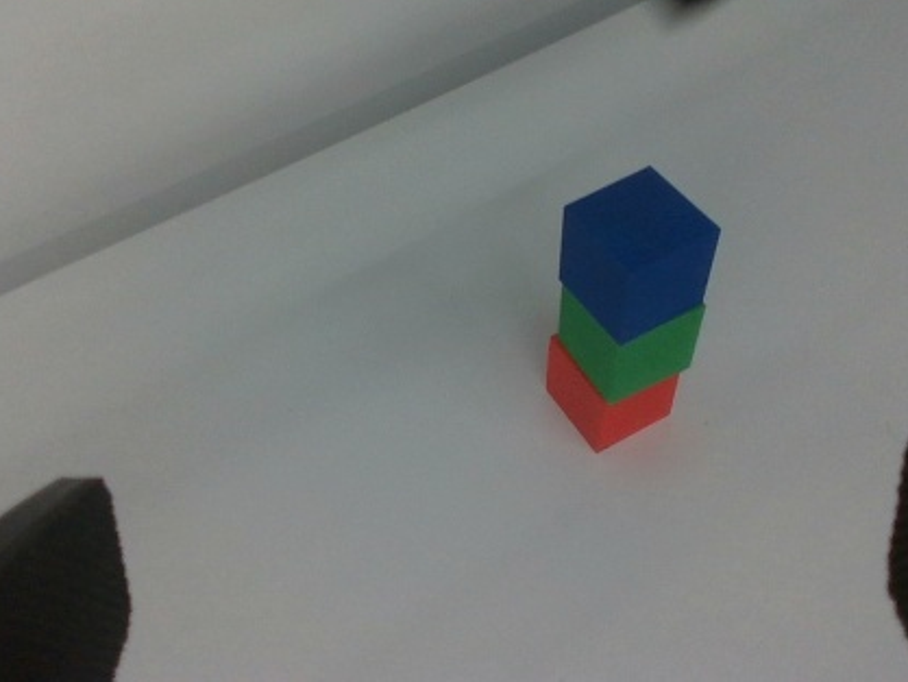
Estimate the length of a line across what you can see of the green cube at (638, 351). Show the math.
Real size ≈ 6.3 cm
Opposite edges: (562, 342), (690, 358)
Apparent size = sqrt((690 - 562)^2 + (358 - 342)^2) = 129 px
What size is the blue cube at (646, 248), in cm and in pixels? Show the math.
Real size ≈ 7.2 cm
Opposite edges: (567, 288), (707, 218)
Apparent size = sqrt((707 - 567)^2 + (288 - 218)^2) = 157 px
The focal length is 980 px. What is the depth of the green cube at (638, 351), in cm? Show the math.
Depth = focal length * real size / apparent size = 980 * 6.3 / 129 = 47.9 cm
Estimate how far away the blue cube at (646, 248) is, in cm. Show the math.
Depth = focal length * real size / apparent size = 980 * 7.2 / 157 = 44.9 cm
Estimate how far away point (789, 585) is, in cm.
47.3
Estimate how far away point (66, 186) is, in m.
0.666
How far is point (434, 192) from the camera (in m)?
0.656
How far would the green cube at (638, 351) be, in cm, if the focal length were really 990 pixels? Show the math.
Depth = focal length * real size / apparent size = 990 * 6.3 / 129 = 48.3 cm
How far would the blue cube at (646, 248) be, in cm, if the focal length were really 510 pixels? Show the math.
Depth = focal length * real size / apparent size = 510 * 7.2 / 157 = 23.4 cm
